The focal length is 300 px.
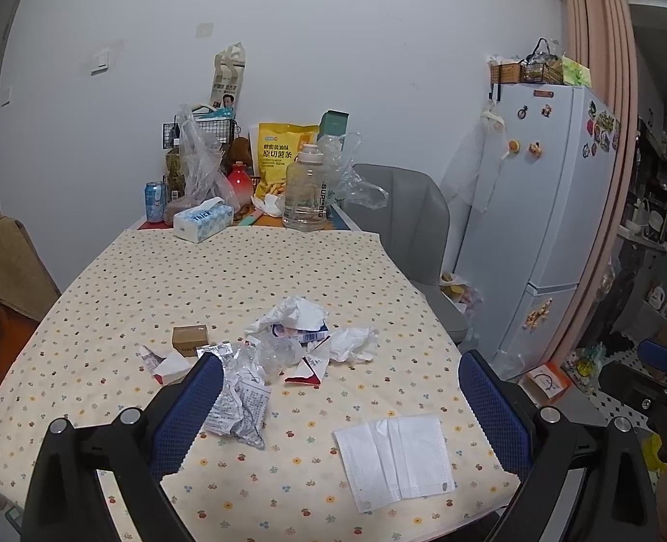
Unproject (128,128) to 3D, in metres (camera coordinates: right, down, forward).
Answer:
(-0.857, -0.592, 0.911)

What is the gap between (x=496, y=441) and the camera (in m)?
0.07

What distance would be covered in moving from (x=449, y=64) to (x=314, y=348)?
1380 millimetres

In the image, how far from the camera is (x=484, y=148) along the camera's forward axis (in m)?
1.23

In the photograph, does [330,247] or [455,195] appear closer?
[330,247]

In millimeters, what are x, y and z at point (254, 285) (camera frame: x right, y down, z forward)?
(-139, 26, 514)

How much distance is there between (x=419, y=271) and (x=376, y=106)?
739mm

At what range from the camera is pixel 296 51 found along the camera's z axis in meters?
0.94

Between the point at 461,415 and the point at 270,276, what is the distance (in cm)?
40.5

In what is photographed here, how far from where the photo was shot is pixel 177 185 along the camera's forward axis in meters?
0.83

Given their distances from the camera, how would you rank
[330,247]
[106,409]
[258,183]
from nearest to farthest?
[106,409] < [330,247] < [258,183]

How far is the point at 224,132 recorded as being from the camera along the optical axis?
3.017 feet

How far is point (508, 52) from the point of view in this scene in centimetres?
103.9

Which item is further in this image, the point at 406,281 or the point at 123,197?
the point at 123,197

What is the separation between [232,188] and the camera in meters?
0.84

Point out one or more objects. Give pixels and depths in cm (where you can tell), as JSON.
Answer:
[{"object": "big water bottle", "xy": [306, 193]}, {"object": "small brown box", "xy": [190, 341], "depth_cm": 33.0}, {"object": "flat white face mask", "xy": [395, 459], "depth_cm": 24.6}, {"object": "tissue box", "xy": [205, 222], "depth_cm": 64.4}, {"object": "crumpled printed wrapper", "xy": [241, 406], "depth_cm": 23.2}]

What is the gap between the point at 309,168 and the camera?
0.74 metres

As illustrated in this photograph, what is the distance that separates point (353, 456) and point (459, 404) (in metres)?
0.15
